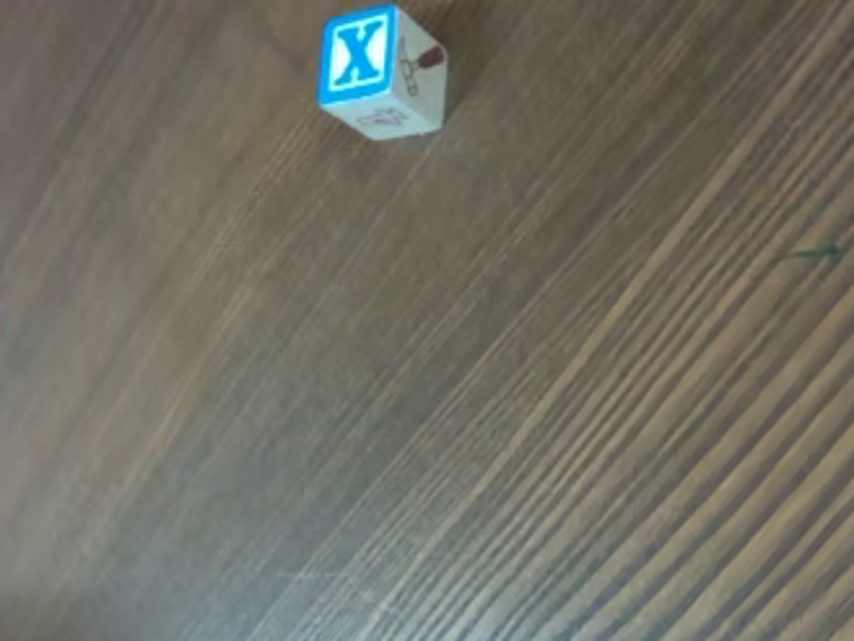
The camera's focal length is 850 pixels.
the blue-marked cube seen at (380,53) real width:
4.1 centimeters.
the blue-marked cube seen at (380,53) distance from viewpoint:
26.2 centimeters.
